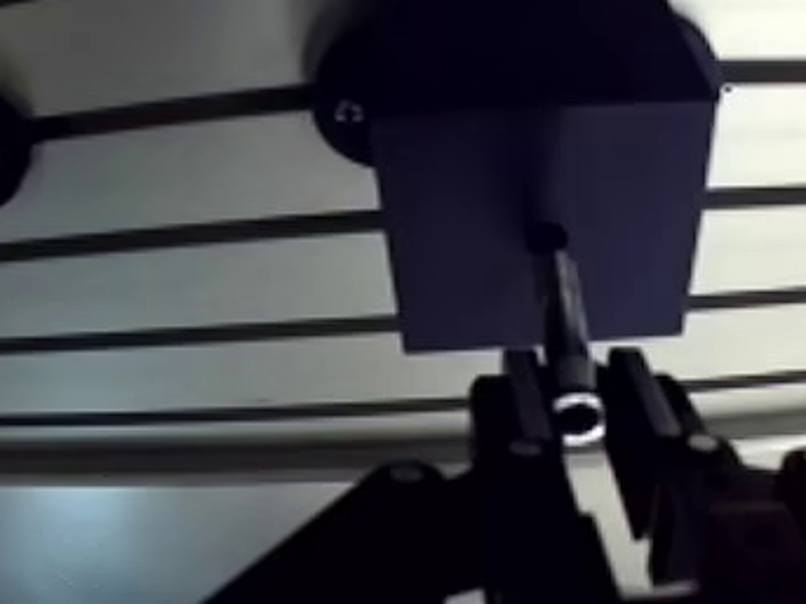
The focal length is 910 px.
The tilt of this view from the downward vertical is 46 degrees.
